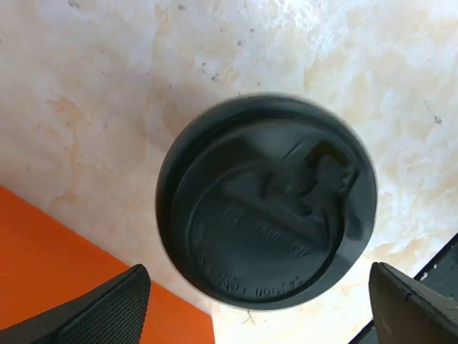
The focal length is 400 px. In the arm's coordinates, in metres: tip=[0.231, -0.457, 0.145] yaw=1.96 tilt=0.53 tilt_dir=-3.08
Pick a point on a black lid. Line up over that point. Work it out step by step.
Black lid: pixel (267, 189)
Spot straight below the gripper: (256, 266)
Gap right in the picture ≈ 0.003 m
Gap up in the picture ≈ 0.032 m
Picture right, in the arm's axes = (cos(yaw), sin(yaw)) = (cos(1.96), sin(1.96)) = (-0.379, 0.925)
Picture up, in the arm's axes = (-sin(yaw), cos(yaw)) = (-0.925, -0.379)
Move = gap right · picture right + gap up · picture up = 0.003 · (-0.379, 0.925) + 0.032 · (-0.925, -0.379) = (-0.031, -0.009) m
New position = tip + move = (0.231, -0.457) + (-0.031, -0.009) = (0.200, -0.466) m
Distance to move = √((-0.031)² + (-0.009)²) = 0.032 m
Lined up to begin with (within 0.02 m)? 0.032 ≥ 0.02, so no
